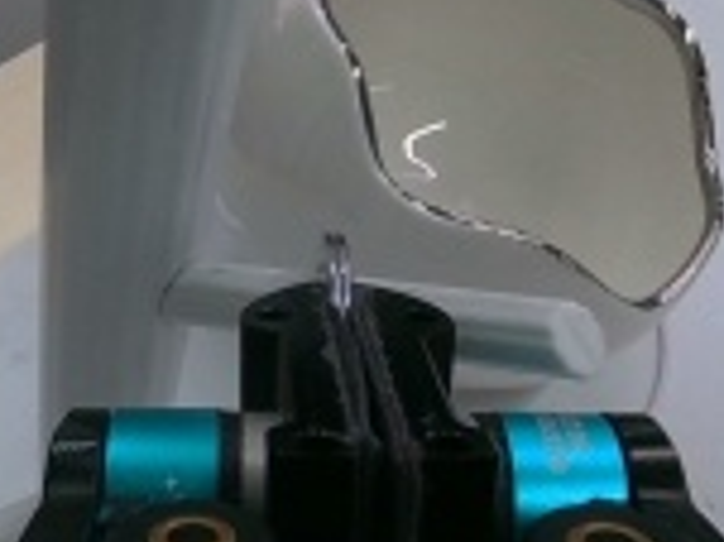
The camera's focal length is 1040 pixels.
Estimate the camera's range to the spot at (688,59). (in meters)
0.298 meters.
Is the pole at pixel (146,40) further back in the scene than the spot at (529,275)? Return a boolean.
False
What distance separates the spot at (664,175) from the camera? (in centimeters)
29.6 centimeters.
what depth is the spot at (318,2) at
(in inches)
8.9 inches.
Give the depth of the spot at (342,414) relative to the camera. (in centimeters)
8.6 centimeters.
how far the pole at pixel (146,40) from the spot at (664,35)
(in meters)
0.232 meters.
